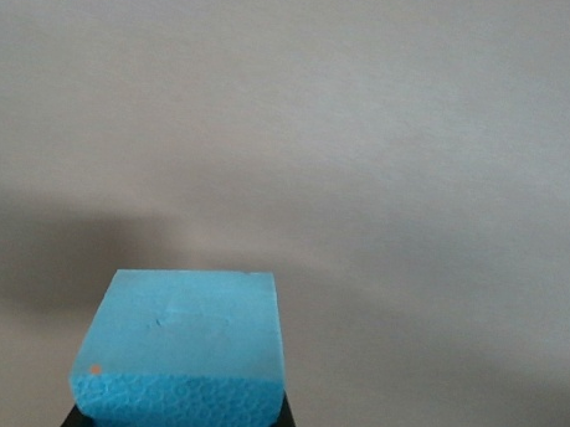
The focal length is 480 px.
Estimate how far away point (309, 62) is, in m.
0.23
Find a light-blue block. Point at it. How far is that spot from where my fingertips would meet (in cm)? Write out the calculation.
Where the fingertips would meet: pixel (184, 426), depth ≈ 16.4 cm
Light-blue block: pixel (176, 376), depth ≈ 12.5 cm
Ahead = object depth - fingertip depth = 12.5 - 16.4 = -3.9 cm
Right of the fingertips ≈ 0.0 cm
Down from the fingertips ≈ -2.8 cm
Distance = sqrt(ahead^2 + right^2 + down^2) = sqrt((-3.9)^2 + 0.0^2 + (-2.8)^2) = 4.8 cm
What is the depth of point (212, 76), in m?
0.23
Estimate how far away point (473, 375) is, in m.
0.31
